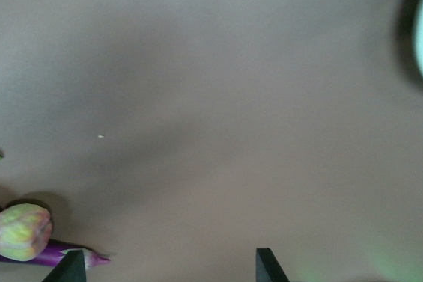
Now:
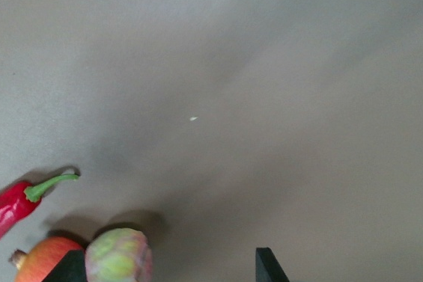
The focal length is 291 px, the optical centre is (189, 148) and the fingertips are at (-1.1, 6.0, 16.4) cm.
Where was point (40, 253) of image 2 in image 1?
out of view
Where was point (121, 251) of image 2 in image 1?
[24, 222]
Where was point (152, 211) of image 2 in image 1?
[59, 195]
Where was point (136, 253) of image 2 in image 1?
[37, 225]
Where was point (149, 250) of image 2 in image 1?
[50, 224]
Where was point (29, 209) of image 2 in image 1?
out of view
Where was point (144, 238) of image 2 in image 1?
[47, 214]
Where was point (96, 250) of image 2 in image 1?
[4, 217]
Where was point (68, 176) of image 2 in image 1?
out of view
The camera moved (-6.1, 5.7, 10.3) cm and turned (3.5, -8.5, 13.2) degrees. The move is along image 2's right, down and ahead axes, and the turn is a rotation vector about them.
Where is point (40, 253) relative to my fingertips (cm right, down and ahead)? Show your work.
Match in image 1: out of view, so can't triangulate
Depth ≈ 29.8 cm
Right of the camera ≈ -15.4 cm
Down from the camera ≈ 10.9 cm
From the fingertips = (right, down, depth) - fingertips = (-15.4, 10.9, 29.8) - (-1.1, 6.0, 16.4) = (-14.3, 4.9, 13.4) cm
Is that point where the fingertips would close? no
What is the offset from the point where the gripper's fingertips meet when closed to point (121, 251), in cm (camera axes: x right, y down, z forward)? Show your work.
Match in image 1: (24, 222)
Lens distortion: small, but the shift is too small to rely on once the turn is undone
Depth ≈ 29.7 cm
Right of the camera = (x - centre x) × depth / focal length = (121 - 189) × 29.7 / 291 = -6.9 cm
Down from the camera = (y - centre y) × depth / focal length = (251 - 148) × 29.7 / 291 = 10.5 cm
From the fingertips = (right, down, depth) - fingertips = (-6.9, 10.5, 29.7) - (-1.1, 6.0, 16.4) = (-5.8, 4.5, 13.3) cm
Is that point where the fingertips would close? no
